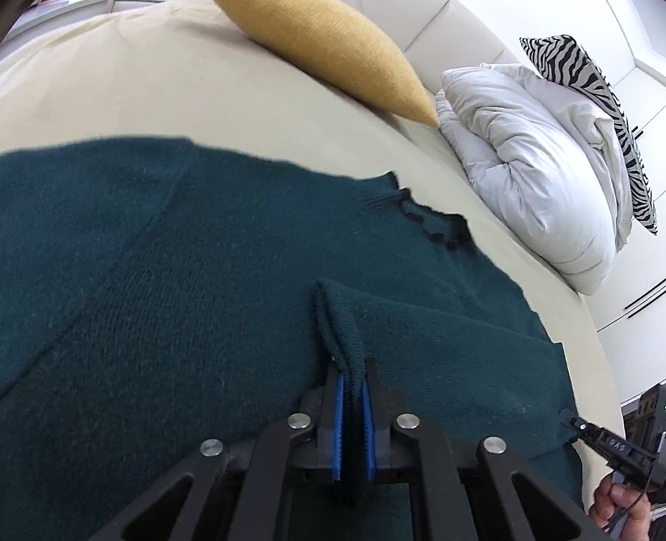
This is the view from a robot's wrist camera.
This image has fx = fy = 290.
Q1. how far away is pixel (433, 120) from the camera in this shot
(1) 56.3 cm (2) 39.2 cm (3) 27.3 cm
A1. (2)

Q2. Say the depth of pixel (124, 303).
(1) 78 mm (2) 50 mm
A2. (1)

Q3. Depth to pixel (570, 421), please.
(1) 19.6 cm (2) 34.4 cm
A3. (1)

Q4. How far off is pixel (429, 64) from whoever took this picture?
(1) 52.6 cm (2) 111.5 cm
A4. (2)

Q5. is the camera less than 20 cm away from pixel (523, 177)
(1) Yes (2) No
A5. (2)

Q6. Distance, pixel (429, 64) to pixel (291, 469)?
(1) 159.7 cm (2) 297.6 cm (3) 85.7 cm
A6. (1)

